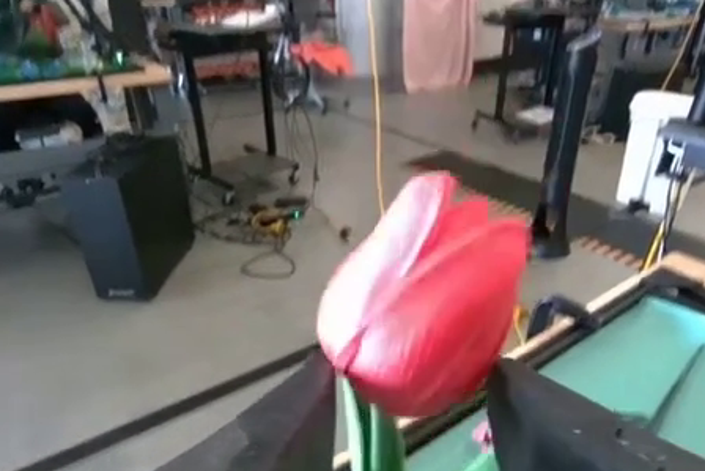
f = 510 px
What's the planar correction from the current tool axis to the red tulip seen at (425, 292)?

0.1 cm right, 2.1 cm up.

